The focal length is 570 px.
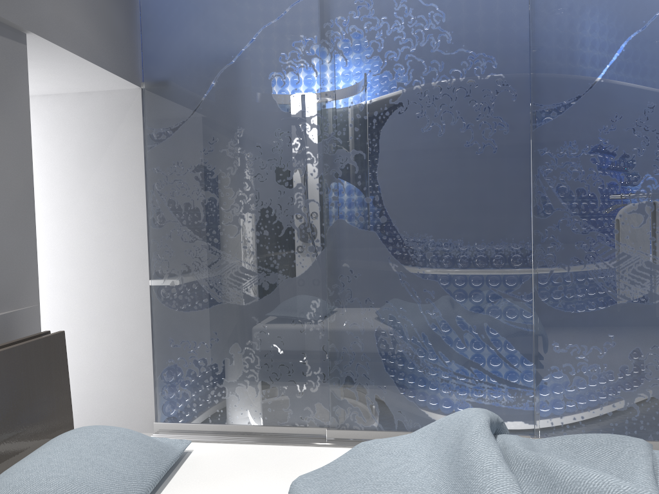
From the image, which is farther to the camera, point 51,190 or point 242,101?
point 51,190

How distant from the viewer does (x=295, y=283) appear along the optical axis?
314 centimetres

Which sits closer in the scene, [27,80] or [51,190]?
[27,80]

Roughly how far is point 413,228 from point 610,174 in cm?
99

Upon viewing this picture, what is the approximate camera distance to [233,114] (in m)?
3.15

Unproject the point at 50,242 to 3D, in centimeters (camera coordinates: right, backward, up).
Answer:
(-166, -339, 3)

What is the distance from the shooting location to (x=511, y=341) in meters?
2.95

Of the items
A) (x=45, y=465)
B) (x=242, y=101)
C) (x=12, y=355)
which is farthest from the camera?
(x=242, y=101)

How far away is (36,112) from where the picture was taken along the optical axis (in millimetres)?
3362

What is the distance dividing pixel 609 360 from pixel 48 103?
339 cm

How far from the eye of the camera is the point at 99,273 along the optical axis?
3.35 meters

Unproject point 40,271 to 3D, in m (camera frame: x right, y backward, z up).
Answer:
(-1.72, -3.41, -0.14)

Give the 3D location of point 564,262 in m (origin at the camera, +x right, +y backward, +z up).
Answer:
(1.18, -2.87, -0.08)

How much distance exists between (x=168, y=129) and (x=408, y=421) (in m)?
2.08

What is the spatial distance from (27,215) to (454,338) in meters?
2.08

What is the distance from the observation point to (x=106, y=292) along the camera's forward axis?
3346 mm

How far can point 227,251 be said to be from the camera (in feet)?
10.5

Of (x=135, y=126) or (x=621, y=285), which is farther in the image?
(x=135, y=126)

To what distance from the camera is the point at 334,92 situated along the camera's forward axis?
3033 millimetres

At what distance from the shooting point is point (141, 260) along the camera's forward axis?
130 inches

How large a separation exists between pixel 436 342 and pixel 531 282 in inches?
22.6

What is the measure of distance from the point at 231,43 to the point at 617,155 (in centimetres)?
209

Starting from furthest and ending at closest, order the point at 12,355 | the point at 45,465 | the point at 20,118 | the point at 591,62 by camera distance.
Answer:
the point at 591,62 → the point at 20,118 → the point at 12,355 → the point at 45,465
